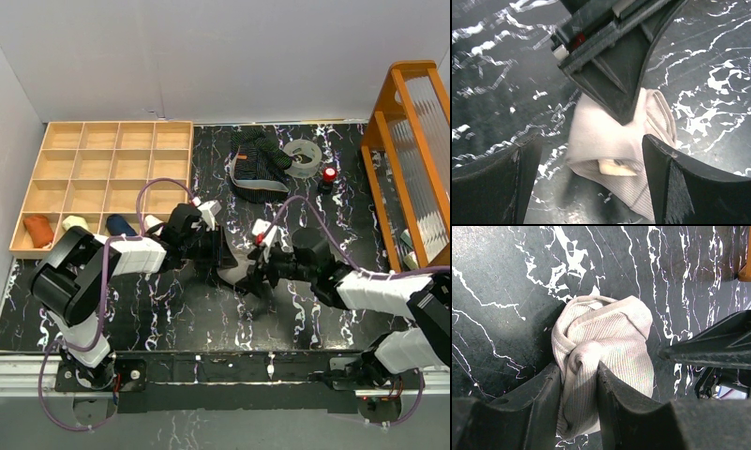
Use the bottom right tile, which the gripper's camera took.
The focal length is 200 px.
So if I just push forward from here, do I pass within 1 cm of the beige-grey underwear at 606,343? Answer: no
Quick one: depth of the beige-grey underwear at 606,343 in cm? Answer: In camera coordinates, the beige-grey underwear at 606,343 has a depth of 14.3 cm.
